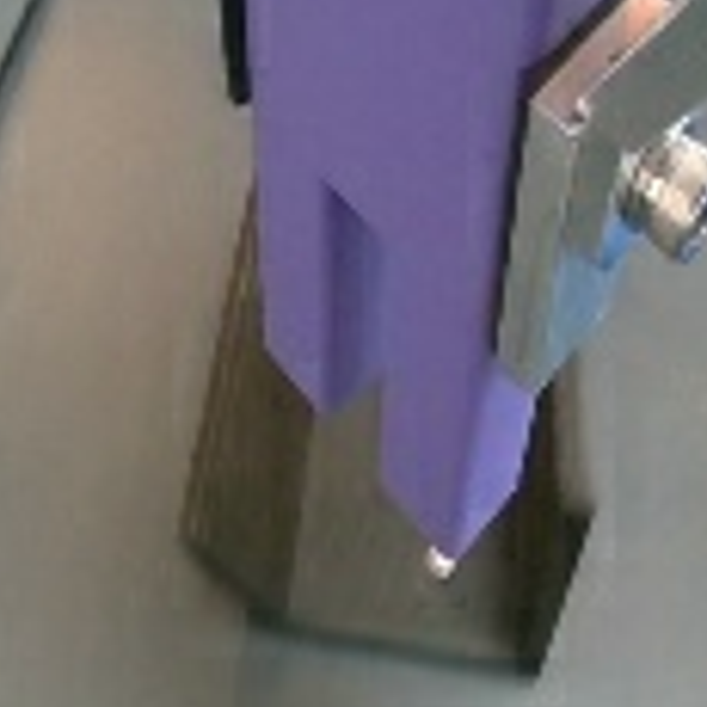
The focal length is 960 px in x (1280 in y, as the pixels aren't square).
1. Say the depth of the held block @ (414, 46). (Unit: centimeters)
12.1
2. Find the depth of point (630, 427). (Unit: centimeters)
33.1
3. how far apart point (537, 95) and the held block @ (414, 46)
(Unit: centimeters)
1.8
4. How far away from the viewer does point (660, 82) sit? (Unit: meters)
0.102
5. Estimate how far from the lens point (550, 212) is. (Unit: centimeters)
11.6
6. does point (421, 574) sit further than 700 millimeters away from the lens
no
